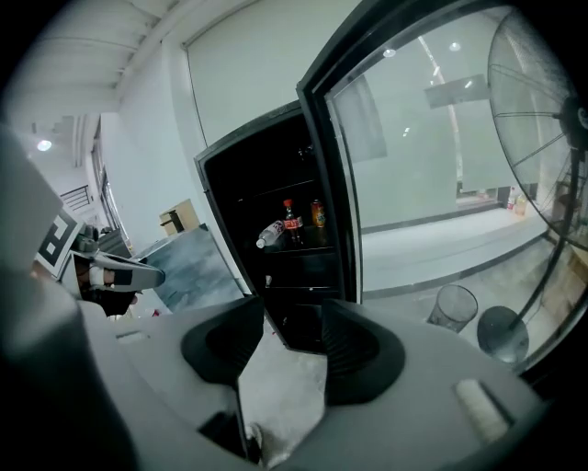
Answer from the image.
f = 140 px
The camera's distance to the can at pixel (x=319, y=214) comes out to 541 millimeters.
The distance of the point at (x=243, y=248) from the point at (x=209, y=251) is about 543 millimeters.
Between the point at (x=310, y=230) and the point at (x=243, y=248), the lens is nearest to the point at (x=243, y=248).
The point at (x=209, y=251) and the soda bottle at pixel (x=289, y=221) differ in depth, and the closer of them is the soda bottle at pixel (x=289, y=221).
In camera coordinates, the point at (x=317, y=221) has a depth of 556 millimeters.
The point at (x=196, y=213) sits 862 millimeters from the camera.
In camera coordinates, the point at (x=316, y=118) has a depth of 177 millimeters.
